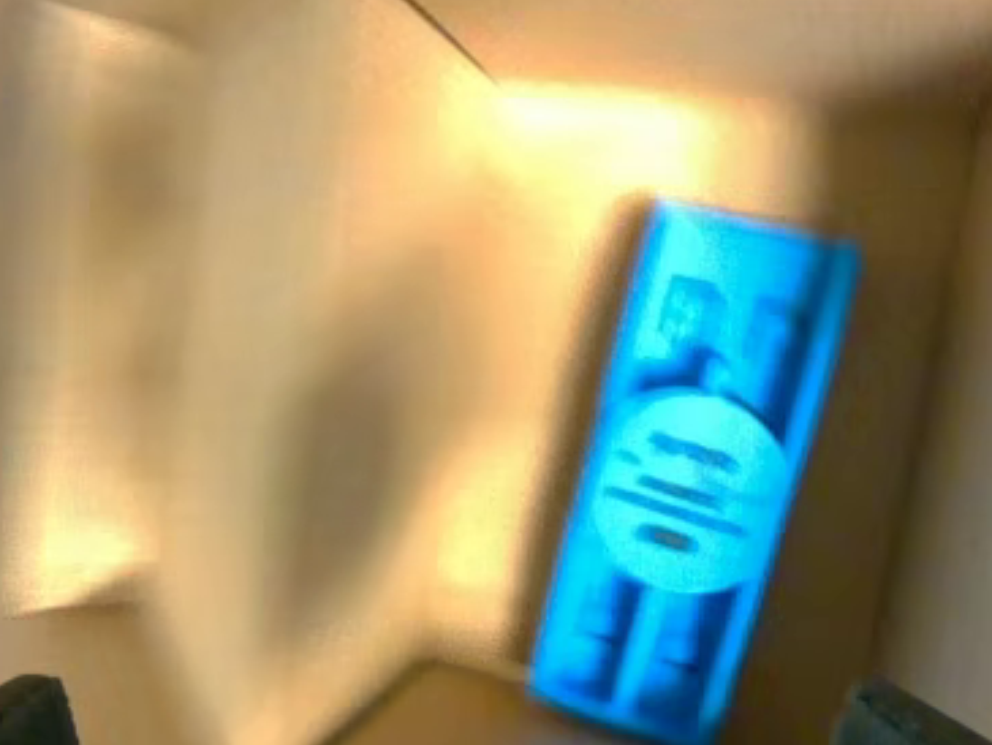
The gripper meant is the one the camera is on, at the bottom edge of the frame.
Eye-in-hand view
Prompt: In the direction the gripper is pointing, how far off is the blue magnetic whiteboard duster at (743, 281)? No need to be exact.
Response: approximately 0.16m

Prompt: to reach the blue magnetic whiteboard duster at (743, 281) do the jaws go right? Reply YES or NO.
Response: YES

